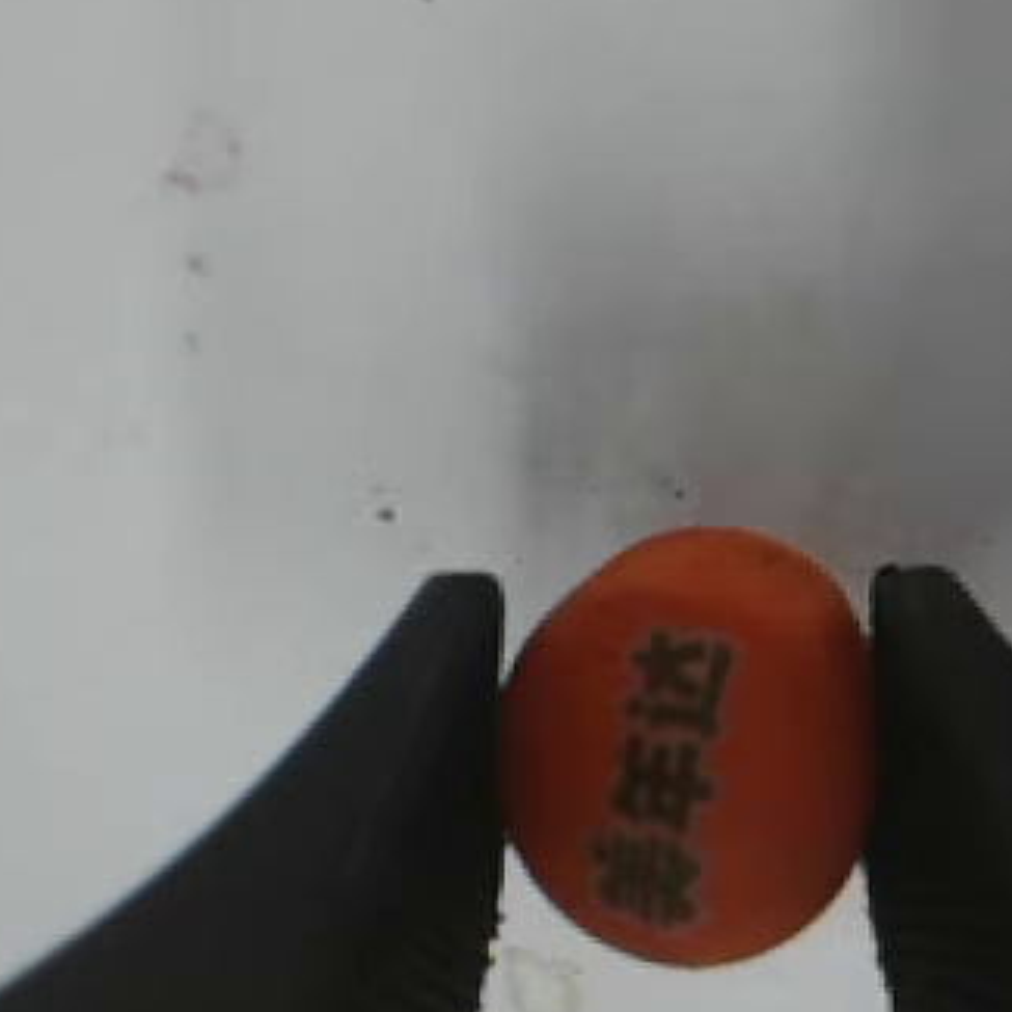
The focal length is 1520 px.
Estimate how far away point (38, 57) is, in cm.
13.3
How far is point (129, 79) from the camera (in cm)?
13.2
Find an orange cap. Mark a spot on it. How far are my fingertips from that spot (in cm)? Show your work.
Where the fingertips would meet: pixel (692, 695), depth ≈ 12.1 cm
Orange cap: pixel (686, 748), depth ≈ 10.4 cm
Ahead = object depth - fingertip depth = 10.4 - 12.1 = -1.7 cm
Right of the fingertips ≈ 0.0 cm
Down from the fingertips ≈ 0.0 cm
Straight-line distance = √(ahead² + right² + down²) = √((-1.7)² + 0.0² + 0.0²) = 1.7 cm
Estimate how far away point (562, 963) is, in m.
0.14
